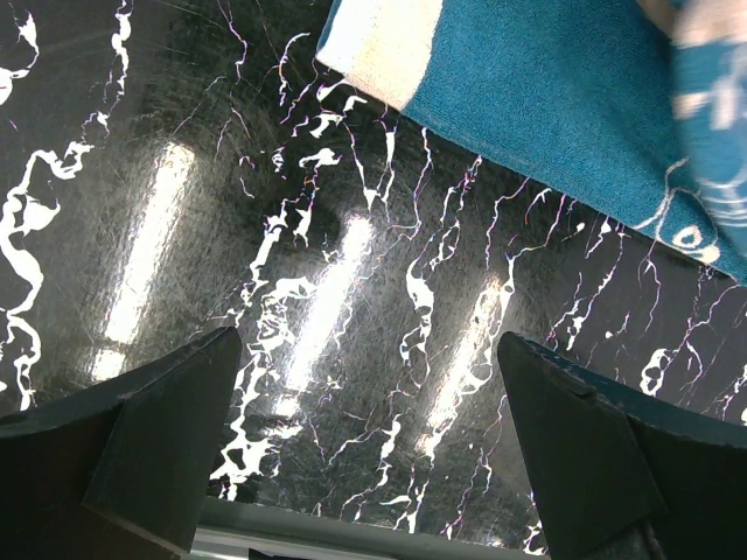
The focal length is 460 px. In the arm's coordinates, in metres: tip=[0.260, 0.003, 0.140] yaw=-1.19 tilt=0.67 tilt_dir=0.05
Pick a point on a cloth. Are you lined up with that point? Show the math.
Cloth: pixel (553, 88)
Going straight down, the gripper lands at: (316, 266)
Error right in the picture ≈ 0.136 m
Error up in the picture ≈ 0.106 m
Picture right, in the arm's axes = (cos(yaw), sin(yaw)) = (cos(-1.19), sin(-1.19)) = (0.372, -0.928)
Picture up, in the arm's axes = (-sin(yaw), cos(yaw)) = (0.928, 0.372)
Move = error right × picture right + error up × picture up = 0.136 × (0.372, -0.928) + 0.106 × (0.928, 0.372) = (0.149, -0.087) m
New position = tip + move = (0.260, 0.003) + (0.149, -0.087) = (0.409, -0.084) m
Distance to move = √(0.149² + (-0.087)²) = 0.173 m
Lined up (within 0.02 m)? 0.173 ≥ 0.02, so no
